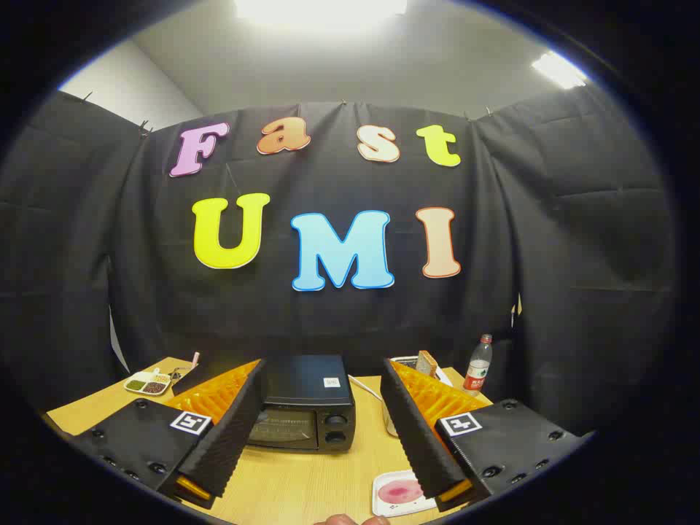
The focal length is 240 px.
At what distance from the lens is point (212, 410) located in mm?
67

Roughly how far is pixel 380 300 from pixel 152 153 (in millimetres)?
1414

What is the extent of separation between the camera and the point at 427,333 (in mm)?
820

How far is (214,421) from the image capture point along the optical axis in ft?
0.191

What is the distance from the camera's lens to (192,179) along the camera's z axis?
2.567 feet

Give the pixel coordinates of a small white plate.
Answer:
(397, 494)

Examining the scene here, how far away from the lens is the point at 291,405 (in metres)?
0.298

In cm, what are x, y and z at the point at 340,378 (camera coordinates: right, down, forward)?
(-1.4, 25.8, 40.3)

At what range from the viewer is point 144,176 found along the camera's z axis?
73.9cm

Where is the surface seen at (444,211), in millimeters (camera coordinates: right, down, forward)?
(381, -232, 869)

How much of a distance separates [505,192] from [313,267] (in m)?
0.900

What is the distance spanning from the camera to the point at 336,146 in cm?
87.4

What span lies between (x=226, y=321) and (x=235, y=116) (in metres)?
1.122

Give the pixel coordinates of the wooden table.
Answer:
(296, 488)

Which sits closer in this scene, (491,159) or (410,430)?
(410,430)

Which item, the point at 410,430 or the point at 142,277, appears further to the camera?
the point at 142,277

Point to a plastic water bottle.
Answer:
[478, 364]

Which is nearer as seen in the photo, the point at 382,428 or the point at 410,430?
the point at 410,430

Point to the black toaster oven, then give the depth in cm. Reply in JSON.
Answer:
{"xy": [305, 403], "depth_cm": 30.5}

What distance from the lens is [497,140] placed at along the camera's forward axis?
0.815m

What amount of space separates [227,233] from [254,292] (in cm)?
27.1
